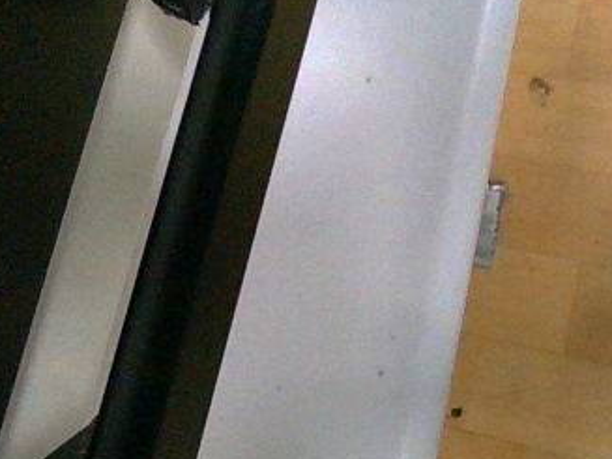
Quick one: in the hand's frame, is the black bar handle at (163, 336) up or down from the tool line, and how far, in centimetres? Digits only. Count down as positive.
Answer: -2.5
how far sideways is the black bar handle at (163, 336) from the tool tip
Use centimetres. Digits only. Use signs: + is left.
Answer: +2.8
